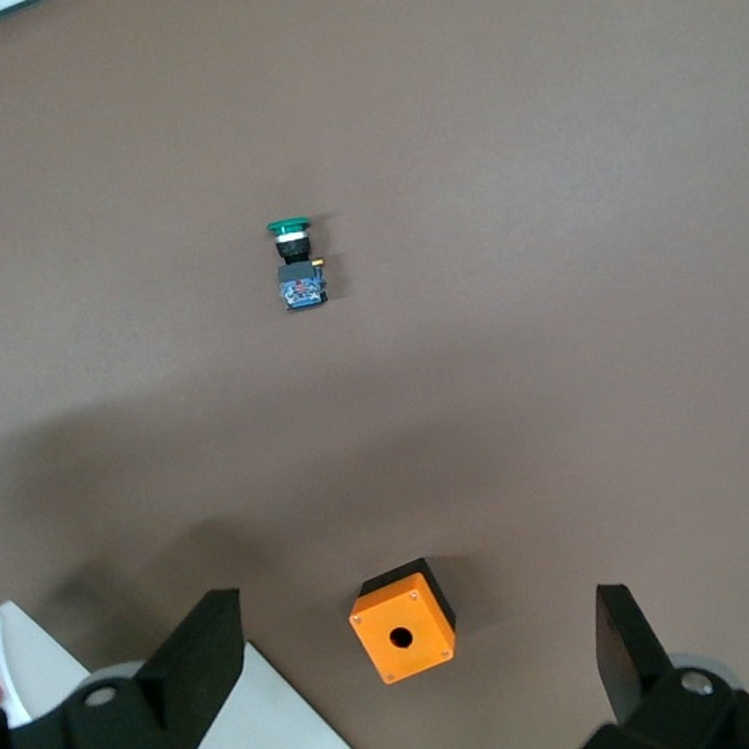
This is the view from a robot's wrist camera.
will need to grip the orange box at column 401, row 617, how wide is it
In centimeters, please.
8.5 centimeters
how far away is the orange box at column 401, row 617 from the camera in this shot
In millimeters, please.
554 millimeters
